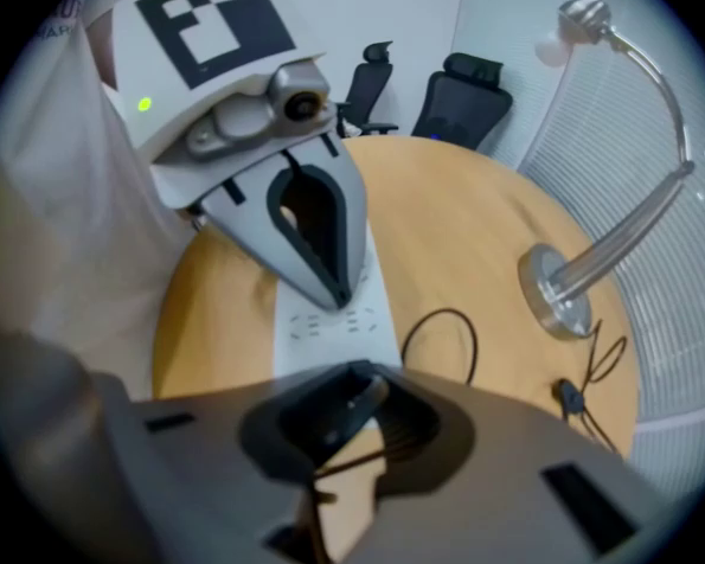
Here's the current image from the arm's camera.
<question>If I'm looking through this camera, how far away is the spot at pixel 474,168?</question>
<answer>35.9 cm</answer>
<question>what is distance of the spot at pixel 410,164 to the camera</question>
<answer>32.9 cm</answer>
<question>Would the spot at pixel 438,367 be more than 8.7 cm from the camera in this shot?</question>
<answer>Yes</answer>
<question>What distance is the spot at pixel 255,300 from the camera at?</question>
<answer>16.6 cm</answer>
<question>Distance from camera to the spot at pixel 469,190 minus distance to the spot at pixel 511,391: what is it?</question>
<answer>16.9 cm</answer>
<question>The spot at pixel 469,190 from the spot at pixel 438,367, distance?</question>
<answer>34.4 cm</answer>
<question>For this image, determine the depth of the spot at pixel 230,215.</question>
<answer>8.8 cm</answer>
